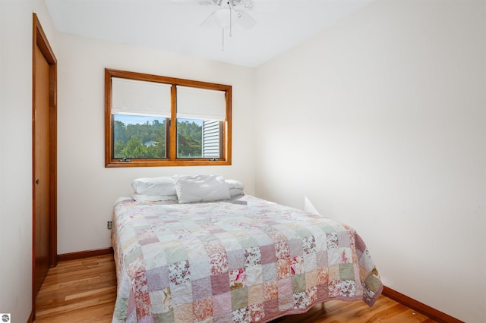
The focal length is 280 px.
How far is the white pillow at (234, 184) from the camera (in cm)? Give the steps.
Opposite edges: (224, 179), (243, 188)
Physical span ≈ 25.3 cm
Apparent span = √((243 − 224)² + (188 − 179)²) = 21 px
Depth = focal length × physical span / apparent span = 280 × 25.3 / 21 = 337.3 cm
